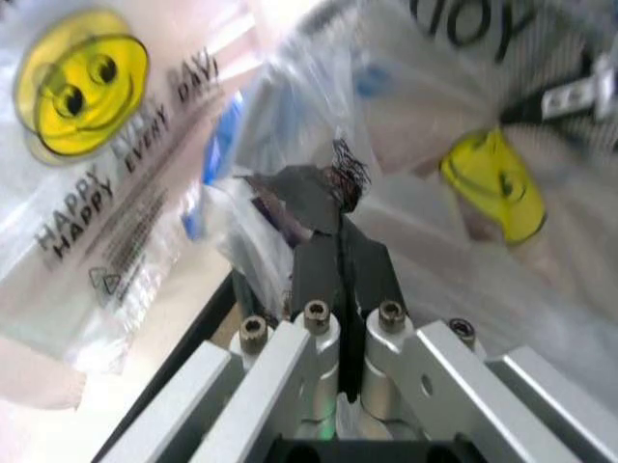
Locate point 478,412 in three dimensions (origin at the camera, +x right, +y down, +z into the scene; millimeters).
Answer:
(33, 26, 60)

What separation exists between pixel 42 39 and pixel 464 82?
1.063 feet

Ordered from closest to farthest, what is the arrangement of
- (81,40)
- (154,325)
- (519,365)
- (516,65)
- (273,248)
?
(519,365), (273,248), (516,65), (81,40), (154,325)

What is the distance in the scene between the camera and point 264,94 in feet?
0.50

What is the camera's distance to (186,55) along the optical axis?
1.056ft

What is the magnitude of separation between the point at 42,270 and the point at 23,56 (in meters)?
0.14

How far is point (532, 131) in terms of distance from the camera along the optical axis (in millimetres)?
208

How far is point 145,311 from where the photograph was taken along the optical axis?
1.225 ft

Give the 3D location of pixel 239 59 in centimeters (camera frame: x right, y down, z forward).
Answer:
(-7.4, -14.5, 34.5)

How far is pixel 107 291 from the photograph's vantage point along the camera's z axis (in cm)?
34.0

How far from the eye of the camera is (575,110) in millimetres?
188

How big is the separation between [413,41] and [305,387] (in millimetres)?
182

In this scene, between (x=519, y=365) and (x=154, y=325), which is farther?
(x=154, y=325)

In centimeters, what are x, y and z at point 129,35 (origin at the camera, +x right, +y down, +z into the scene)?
(-16.1, -13.6, 28.2)

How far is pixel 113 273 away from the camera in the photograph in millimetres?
342

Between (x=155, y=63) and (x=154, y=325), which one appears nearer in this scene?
(x=155, y=63)

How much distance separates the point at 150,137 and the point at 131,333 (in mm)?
169

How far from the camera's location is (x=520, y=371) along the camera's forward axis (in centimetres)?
7.0

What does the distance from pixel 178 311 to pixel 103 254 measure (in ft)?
0.60

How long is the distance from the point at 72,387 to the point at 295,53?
1.113 ft

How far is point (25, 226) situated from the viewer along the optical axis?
26.8 centimetres

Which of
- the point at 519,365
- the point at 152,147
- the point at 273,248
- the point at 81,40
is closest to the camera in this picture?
the point at 519,365
